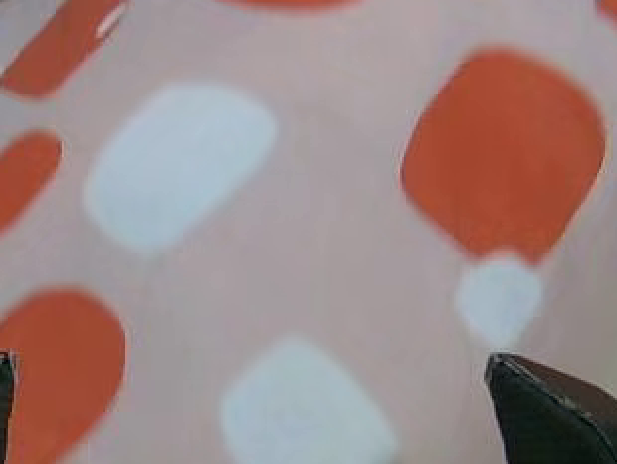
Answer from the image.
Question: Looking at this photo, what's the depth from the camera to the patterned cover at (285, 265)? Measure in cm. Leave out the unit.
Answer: 19.3

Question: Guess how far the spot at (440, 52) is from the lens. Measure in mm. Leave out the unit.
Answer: 229

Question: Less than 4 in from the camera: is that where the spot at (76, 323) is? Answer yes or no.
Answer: No

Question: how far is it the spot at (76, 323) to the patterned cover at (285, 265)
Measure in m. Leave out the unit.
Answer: 0.053

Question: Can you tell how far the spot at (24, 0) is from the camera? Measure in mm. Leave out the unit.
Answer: 319

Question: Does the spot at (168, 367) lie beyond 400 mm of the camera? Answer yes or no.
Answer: No

